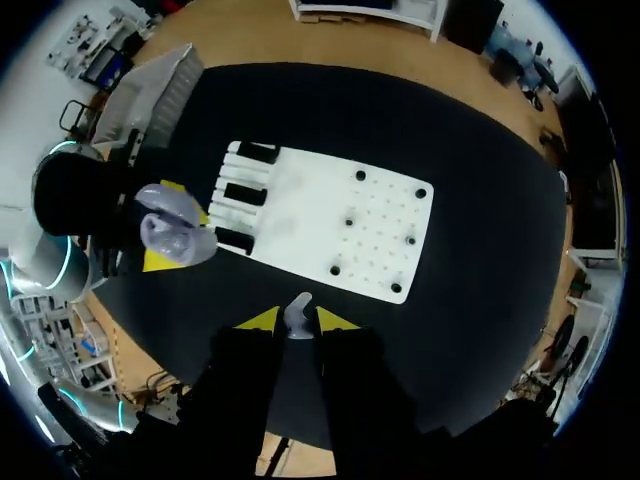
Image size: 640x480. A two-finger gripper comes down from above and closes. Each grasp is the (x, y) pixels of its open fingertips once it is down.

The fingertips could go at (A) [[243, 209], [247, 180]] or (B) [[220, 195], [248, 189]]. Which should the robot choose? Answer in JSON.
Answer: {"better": "A", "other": "finger_hits_object"}

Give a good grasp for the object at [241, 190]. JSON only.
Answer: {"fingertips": [[246, 212], [255, 181]]}

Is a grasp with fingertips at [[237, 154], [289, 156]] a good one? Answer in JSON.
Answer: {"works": true}

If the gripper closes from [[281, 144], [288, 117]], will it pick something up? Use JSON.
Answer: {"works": false, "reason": "misses"}

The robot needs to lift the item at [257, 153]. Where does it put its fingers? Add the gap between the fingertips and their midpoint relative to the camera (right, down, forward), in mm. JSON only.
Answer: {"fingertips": [[257, 170], [266, 141]], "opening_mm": 43, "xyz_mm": [-60, -107, 272]}

